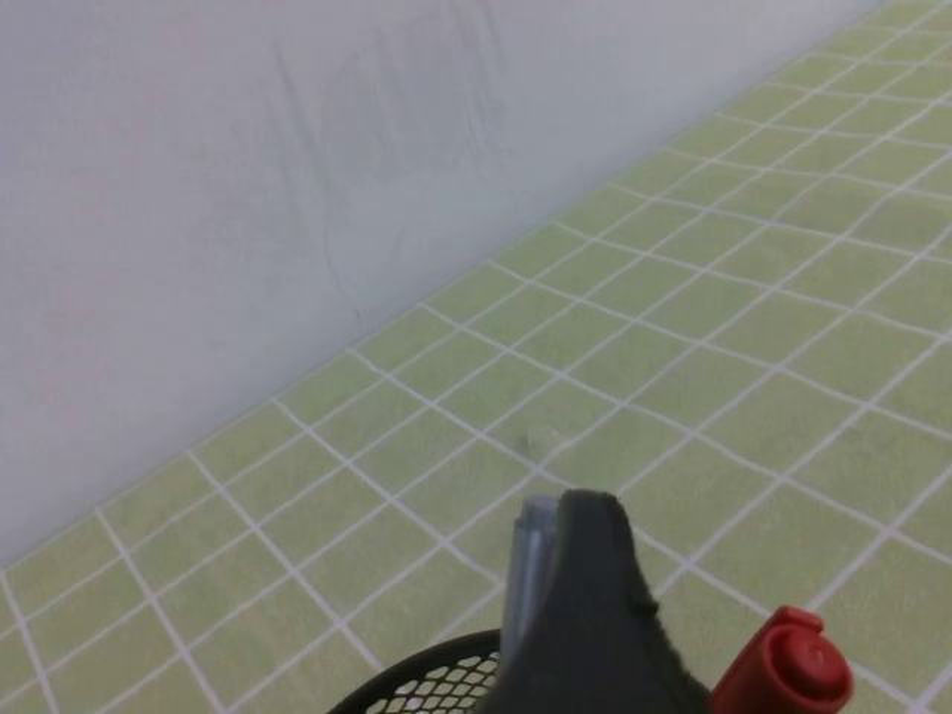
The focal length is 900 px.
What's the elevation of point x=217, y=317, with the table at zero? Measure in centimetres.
~4.7 centimetres
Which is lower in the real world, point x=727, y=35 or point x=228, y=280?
Point x=727, y=35
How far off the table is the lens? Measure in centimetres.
~23.3 centimetres
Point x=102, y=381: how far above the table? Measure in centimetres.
~4.9 centimetres
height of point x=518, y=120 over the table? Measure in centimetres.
~5.7 centimetres
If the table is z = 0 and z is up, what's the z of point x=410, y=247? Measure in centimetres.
~2.5 centimetres
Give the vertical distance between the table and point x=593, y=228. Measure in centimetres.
~0.0 centimetres
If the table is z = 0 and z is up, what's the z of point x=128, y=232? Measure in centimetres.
~10.5 centimetres
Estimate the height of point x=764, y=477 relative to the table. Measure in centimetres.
~0.0 centimetres
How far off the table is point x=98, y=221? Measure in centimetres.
~11.6 centimetres
